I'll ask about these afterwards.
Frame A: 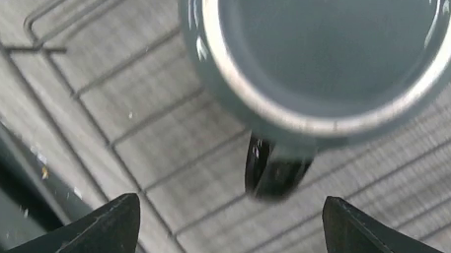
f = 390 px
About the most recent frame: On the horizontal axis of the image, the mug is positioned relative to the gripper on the right.
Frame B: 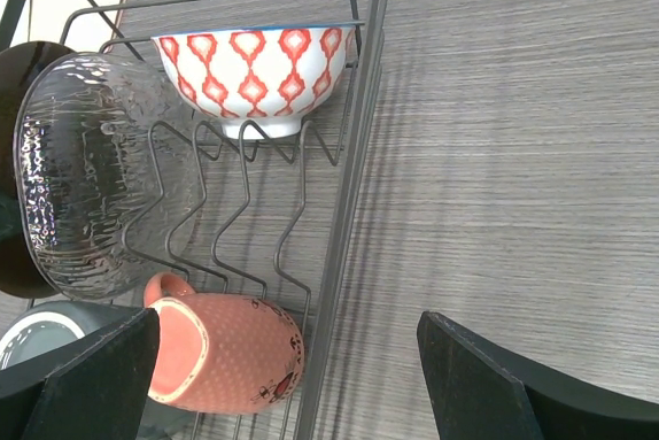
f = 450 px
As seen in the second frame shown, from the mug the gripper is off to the right.
